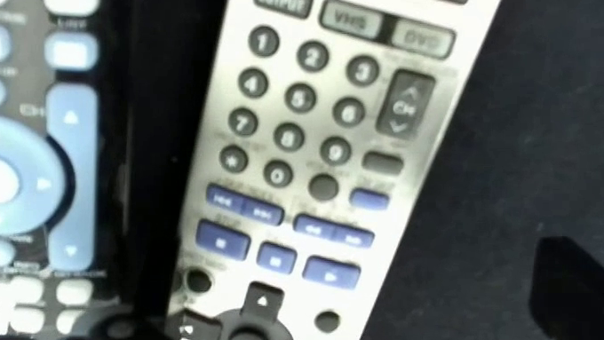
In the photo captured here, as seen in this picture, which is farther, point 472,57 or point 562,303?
point 562,303

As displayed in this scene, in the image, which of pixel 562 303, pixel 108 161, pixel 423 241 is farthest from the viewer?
pixel 423 241

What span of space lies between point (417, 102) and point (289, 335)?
2.54 inches

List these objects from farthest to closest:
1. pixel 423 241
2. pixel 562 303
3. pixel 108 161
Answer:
pixel 423 241
pixel 562 303
pixel 108 161

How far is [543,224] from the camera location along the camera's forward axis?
7.09 inches

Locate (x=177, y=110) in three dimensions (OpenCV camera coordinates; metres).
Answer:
(-0.028, -0.013, 0.142)

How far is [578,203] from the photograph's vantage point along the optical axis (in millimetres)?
179

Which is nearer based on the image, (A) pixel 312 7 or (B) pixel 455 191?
(A) pixel 312 7

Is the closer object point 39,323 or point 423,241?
point 39,323

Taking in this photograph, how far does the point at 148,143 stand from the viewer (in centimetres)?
14.5

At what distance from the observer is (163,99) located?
0.140m

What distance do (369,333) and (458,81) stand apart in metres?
0.086

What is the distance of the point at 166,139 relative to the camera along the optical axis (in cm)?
14.5

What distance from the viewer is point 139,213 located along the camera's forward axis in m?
0.152

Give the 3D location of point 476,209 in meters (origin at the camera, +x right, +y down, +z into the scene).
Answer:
(0.044, 0.010, 0.172)

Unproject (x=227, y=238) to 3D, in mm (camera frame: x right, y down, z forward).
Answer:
(-17, 15, 145)

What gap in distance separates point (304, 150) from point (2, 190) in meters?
0.060

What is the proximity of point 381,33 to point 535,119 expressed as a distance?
55 millimetres

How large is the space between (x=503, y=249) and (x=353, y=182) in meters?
0.062

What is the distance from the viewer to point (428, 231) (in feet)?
0.567

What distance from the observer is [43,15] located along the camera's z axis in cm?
10.5

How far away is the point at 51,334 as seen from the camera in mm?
136

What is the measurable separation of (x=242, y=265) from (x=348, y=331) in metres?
0.031
